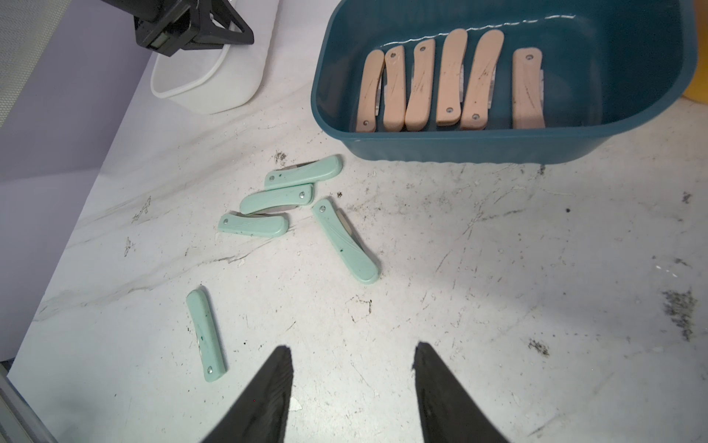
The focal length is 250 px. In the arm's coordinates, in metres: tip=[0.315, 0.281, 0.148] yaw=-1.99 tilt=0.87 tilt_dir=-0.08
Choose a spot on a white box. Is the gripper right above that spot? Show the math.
White box: at (214, 88)
Going straight down, the gripper lands at: (406, 333)
Offset right in the picture: about -0.209 m
Offset up in the picture: about 0.260 m
Picture right, in the arm's axes = (cos(yaw), sin(yaw)) = (cos(-1.99), sin(-1.99)) = (-0.407, -0.913)
Picture up, in the arm's axes = (-sin(yaw), cos(yaw)) = (0.913, -0.407)
Move = offset right * picture right + offset up * picture up = -0.209 * (-0.407, -0.913) + 0.260 * (0.913, -0.407) = (0.322, 0.085) m
Target = tip + move = (0.315, 0.281) + (0.322, 0.085) = (0.637, 0.366) m
Distance to move = sqrt(0.322^2 + 0.085^2) = 0.333 m
Lined up (within 0.02 m)? 0.333 >= 0.02, so no
